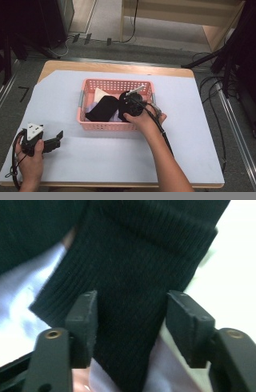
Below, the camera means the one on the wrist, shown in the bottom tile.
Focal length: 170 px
Operator: If I'm looking through this camera, how far away is point 11,233? Roughly is fine. Spell it out.
Robot: One hundred eight millimetres
Operator: I need to know if the black ribbed knit sock seen at 138,279 is closer than 75 millimetres to the camera.
Robot: No
Operator: the depth at point 142,248? Roughly is fine. Spell it out.
Robot: One hundred one millimetres
Operator: Point 13,345 is how far from the camera? Roughly is fine. Spell it out.
Robot: One hundred fourteen millimetres
Operator: Tell me how far into the scene point 194,213 sits, measured from the camera. Roughly is fine. Spell it out.
Robot: One hundred millimetres
Operator: depth of point 81,245
Roughly is fine. Spell it out.
Robot: One hundred millimetres
Operator: distance camera point 187,269
Roughly is fine. Spell it out.
Robot: One hundred one millimetres
